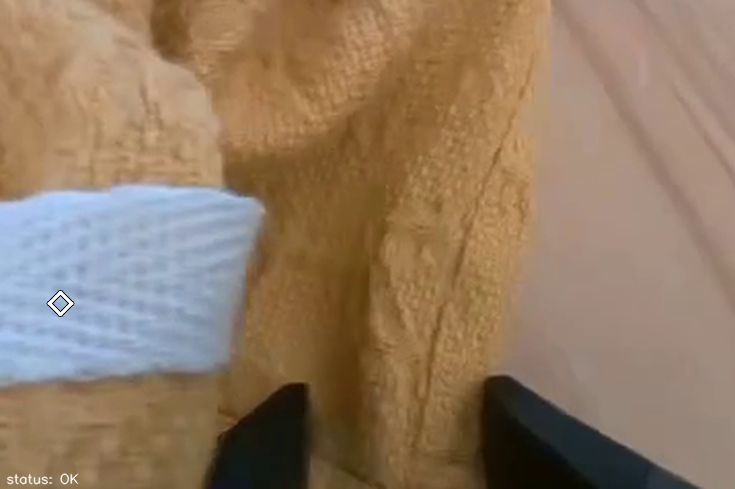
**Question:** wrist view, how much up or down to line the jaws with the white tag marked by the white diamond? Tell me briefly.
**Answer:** 3.6 cm up in the wrist view.

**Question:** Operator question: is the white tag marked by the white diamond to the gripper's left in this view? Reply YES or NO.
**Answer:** YES

